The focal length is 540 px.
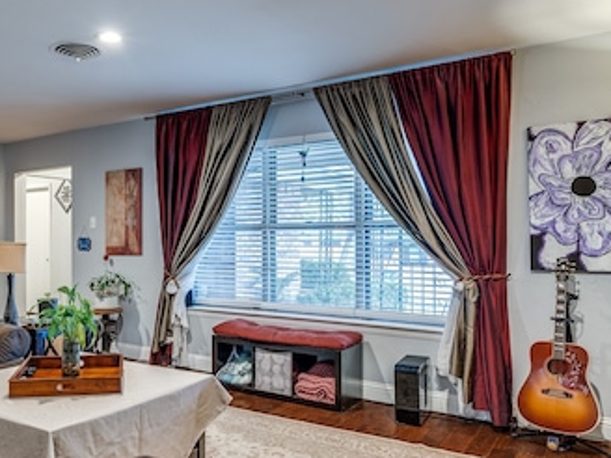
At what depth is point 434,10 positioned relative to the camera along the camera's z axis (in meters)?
2.95

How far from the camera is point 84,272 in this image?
541cm

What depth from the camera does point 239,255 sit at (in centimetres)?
481

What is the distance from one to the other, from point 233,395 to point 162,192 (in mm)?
1908

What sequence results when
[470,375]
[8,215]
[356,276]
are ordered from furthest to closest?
[8,215]
[356,276]
[470,375]

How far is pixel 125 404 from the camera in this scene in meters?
2.04

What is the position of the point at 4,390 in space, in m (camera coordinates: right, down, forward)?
(-1.31, 0.70, 2.16)

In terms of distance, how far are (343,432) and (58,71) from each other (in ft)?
9.93

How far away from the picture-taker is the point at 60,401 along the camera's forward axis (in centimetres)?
205

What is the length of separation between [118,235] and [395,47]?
123 inches

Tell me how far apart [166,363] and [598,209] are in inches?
135

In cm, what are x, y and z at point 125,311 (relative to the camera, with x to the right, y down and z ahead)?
(-178, 82, 510)

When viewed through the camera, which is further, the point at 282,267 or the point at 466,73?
the point at 282,267

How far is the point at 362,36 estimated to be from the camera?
3.26 meters

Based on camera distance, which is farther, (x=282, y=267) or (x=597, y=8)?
(x=282, y=267)

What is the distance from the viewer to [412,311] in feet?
13.7

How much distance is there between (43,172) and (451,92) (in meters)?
4.44

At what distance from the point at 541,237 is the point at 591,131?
0.67 m

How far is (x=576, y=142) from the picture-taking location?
11.6 ft

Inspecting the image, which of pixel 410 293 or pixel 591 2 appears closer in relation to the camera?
pixel 591 2

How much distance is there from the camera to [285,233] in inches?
182

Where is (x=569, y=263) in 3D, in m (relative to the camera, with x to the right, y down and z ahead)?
(1.49, 0.21, 3.48)

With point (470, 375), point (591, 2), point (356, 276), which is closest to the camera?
point (591, 2)
